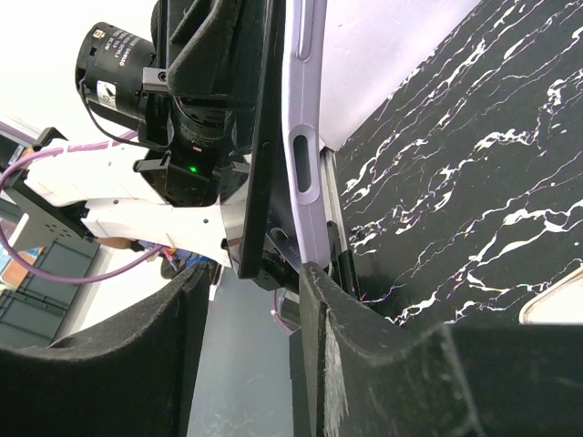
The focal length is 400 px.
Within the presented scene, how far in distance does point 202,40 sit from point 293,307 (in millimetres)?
462

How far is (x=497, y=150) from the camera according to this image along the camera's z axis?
0.401 metres

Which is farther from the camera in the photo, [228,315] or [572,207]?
[228,315]

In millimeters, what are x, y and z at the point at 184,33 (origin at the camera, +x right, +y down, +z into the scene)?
(-50, -85, 180)

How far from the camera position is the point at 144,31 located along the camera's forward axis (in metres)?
0.597

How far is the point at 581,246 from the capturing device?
292 millimetres

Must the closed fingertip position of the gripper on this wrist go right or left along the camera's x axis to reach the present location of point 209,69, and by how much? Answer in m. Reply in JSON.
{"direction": "left", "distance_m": 0.022}

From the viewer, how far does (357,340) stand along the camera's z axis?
0.072m

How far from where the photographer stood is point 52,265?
7.384 feet

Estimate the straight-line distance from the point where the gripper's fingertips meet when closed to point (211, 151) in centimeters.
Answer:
18.1

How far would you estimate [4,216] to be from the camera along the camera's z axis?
2643 millimetres

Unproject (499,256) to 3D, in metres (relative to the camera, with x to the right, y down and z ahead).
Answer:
(0.176, 0.032, 0.342)

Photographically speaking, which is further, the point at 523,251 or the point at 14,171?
the point at 14,171

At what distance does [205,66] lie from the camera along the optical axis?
0.568 ft

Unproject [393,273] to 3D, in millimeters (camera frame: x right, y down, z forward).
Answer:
(112, 61, 438)

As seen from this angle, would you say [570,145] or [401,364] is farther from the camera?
[570,145]

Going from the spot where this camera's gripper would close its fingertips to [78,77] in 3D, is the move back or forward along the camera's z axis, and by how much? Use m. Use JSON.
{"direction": "forward", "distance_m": 0.119}

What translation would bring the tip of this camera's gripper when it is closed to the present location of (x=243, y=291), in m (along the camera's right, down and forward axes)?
(-0.077, 0.121, 0.600)

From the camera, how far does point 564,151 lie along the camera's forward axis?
0.340m

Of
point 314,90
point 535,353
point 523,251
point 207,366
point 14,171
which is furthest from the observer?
point 207,366

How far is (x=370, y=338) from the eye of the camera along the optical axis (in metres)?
0.075

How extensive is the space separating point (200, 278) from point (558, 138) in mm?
354

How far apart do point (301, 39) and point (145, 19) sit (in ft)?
1.931

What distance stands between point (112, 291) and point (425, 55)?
7.311ft

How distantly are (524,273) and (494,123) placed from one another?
0.593 feet

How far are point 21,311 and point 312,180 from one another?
8.008 ft

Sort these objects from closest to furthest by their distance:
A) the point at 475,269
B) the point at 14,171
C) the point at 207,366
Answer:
the point at 475,269
the point at 14,171
the point at 207,366
